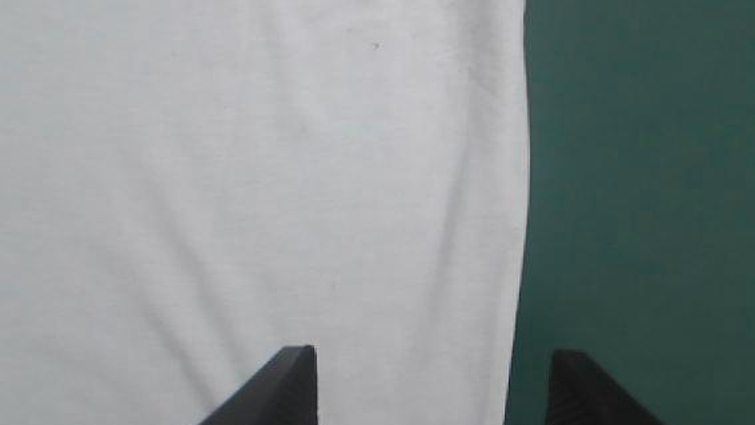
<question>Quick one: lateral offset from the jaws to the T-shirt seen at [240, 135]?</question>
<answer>left: 0.095 metres</answer>
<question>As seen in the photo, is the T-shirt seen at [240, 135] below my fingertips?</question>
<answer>no</answer>
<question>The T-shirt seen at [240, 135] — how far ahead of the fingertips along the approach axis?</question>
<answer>0.224 metres</answer>
